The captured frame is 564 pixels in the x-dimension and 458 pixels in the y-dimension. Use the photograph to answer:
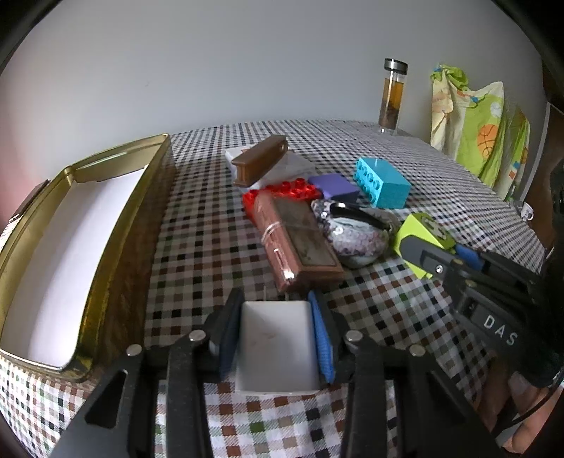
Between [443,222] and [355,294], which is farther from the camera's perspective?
[443,222]

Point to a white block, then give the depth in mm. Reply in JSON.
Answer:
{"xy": [279, 349], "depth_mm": 89}

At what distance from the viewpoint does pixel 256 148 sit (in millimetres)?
178

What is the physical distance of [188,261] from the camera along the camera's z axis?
5.86 inches

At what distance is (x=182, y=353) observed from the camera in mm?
65

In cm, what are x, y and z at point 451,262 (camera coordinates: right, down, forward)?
(10.3, 1.3, 9.5)

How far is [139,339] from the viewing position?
3.88 inches

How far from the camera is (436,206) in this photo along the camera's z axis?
0.215 meters

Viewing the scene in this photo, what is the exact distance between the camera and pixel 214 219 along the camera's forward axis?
185 mm

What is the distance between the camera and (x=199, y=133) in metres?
0.393

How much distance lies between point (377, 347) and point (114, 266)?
12.8 centimetres

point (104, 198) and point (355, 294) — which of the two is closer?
point (355, 294)

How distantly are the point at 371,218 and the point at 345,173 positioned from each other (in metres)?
0.149

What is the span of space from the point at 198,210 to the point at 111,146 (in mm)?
430

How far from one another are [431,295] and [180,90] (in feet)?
1.793

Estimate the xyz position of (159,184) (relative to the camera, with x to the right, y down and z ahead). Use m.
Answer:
(-0.112, -0.055, 0.183)

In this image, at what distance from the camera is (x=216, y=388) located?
0.088 m

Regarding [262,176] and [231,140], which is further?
[231,140]
